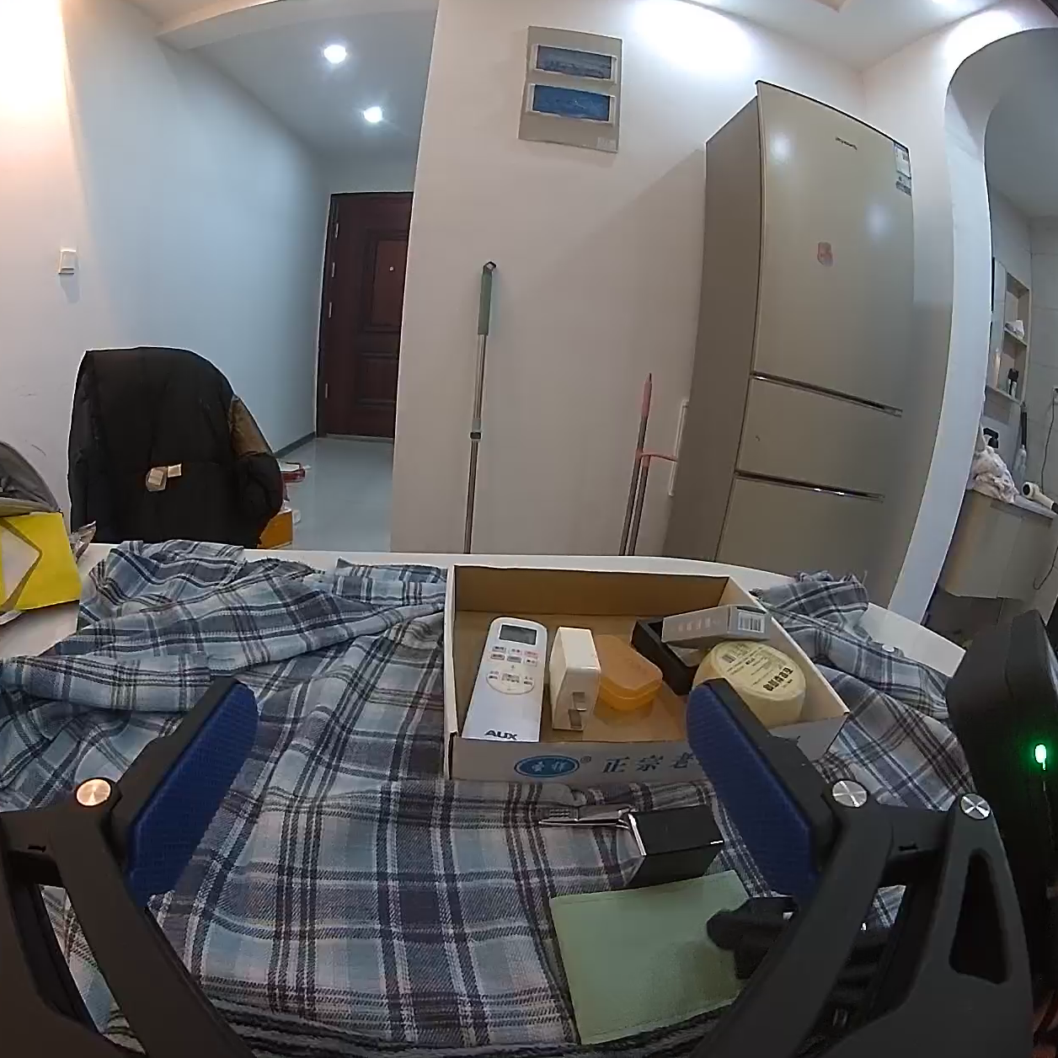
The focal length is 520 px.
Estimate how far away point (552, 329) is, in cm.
152.6
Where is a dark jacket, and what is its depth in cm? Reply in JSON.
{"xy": [167, 455], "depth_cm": 121.0}
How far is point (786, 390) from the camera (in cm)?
106.7
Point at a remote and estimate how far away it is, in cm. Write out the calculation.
Location: (508, 691)
Endpoints: (477, 677), (542, 683)
Apparent size = sqrt((542 - 477)^2 + (683 - 677)^2) = 65 px
Real size ≈ 3.9 cm
Distance = focal length * real size / apparent size = 520 * 3.9 / 65 = 31.2 cm
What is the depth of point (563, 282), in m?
1.472
